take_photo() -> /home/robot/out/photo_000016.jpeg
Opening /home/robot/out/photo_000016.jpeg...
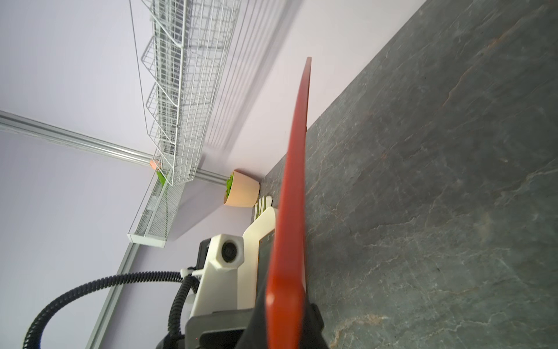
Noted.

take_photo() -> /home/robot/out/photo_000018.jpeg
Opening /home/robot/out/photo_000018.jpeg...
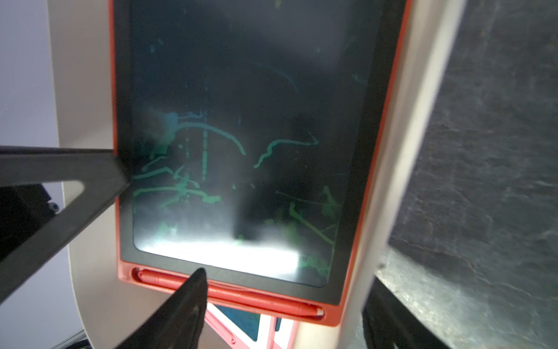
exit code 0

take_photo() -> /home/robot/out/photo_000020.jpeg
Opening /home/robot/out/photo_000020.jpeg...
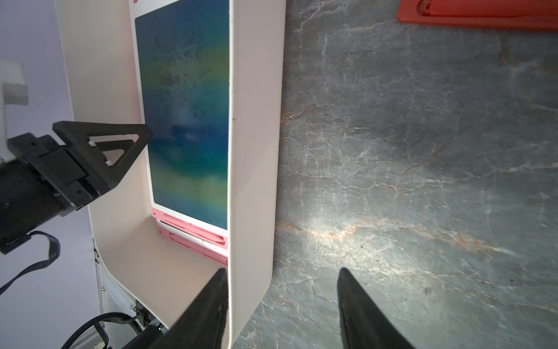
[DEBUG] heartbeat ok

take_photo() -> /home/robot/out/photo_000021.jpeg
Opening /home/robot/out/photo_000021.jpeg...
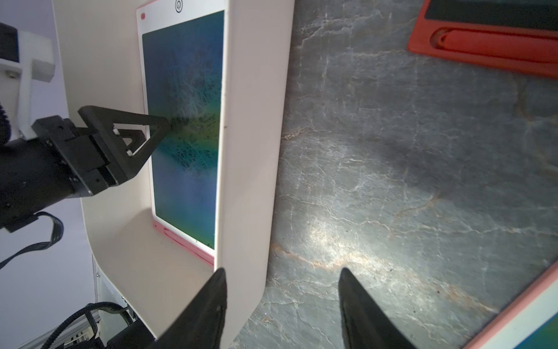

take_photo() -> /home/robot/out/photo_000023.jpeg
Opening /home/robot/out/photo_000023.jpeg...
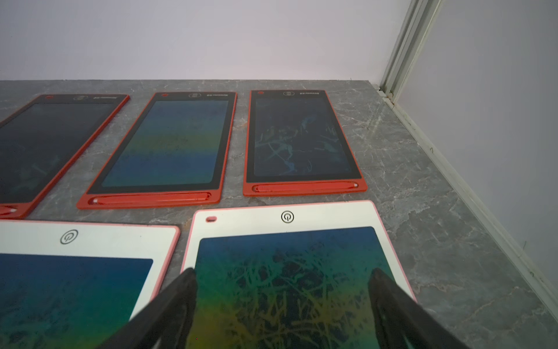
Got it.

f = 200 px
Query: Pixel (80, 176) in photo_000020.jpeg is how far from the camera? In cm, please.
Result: 17.4 cm
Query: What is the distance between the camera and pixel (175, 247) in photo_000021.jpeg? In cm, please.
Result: 26.5 cm
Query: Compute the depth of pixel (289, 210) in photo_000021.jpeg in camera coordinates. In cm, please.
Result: 17.9 cm
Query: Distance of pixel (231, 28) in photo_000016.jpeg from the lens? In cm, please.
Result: 35.2 cm
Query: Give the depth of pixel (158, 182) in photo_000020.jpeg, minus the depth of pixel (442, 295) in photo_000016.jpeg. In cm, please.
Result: 8.6 cm
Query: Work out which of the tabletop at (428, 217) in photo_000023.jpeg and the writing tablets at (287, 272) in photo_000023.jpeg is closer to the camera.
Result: the writing tablets
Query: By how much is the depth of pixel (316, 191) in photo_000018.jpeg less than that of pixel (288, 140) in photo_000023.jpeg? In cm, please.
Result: 19.0 cm
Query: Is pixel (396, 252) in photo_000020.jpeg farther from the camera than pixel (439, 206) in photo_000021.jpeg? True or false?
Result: true
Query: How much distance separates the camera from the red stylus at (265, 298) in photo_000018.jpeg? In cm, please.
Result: 10.2 cm
